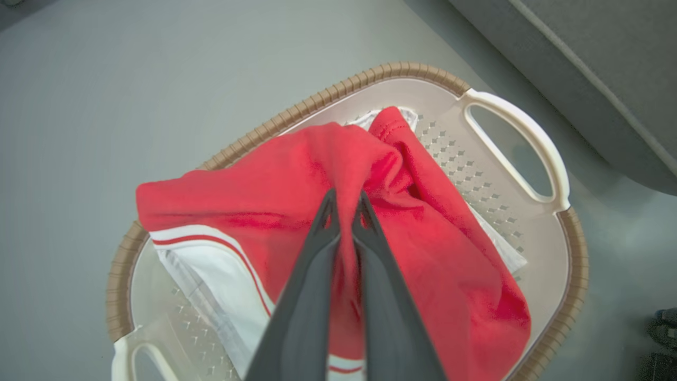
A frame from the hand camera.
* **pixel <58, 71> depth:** 0.324 metres
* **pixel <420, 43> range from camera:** 0.395 metres
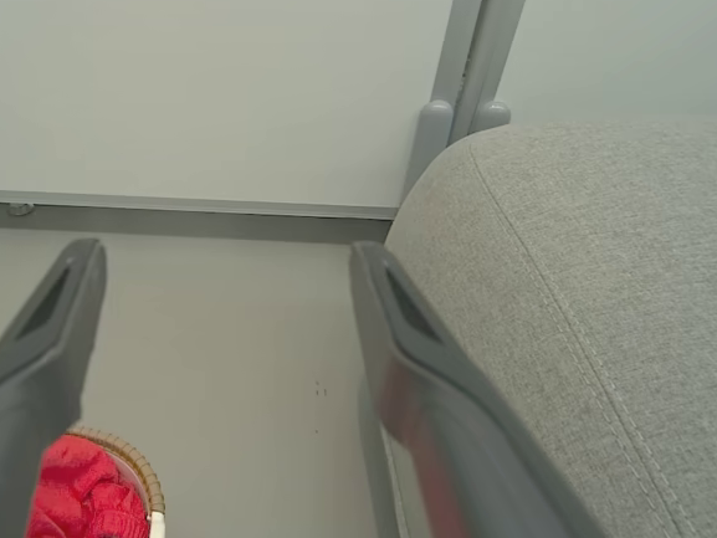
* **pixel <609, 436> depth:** 0.304 metres
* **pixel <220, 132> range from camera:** 0.743 metres
